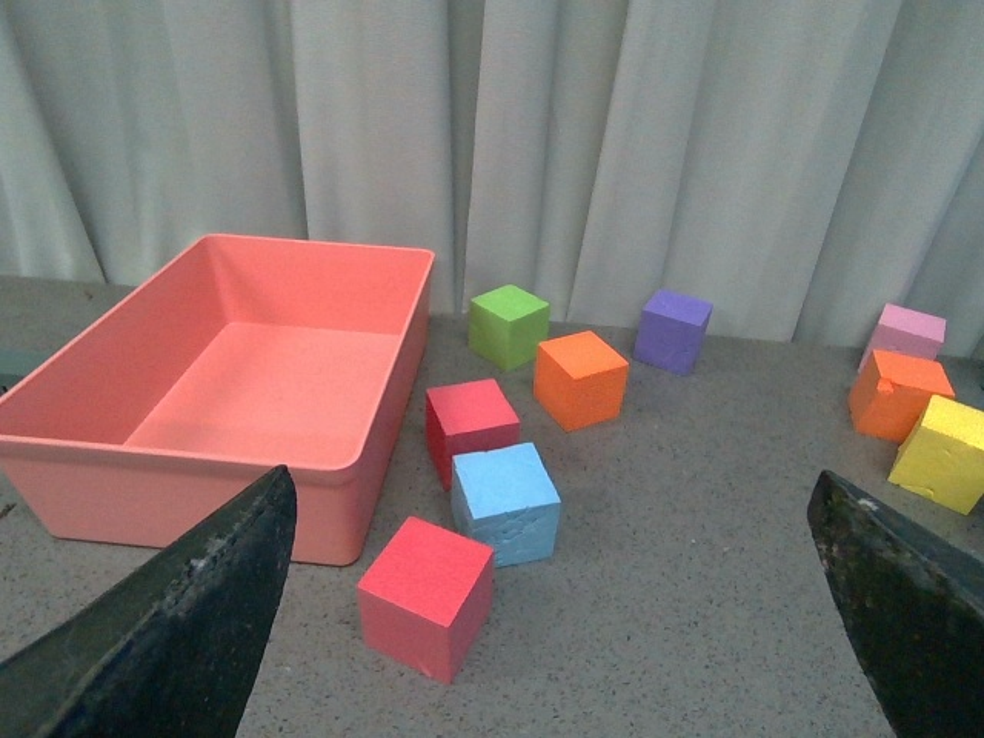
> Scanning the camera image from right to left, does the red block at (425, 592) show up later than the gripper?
yes
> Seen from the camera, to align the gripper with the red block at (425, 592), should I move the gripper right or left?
left
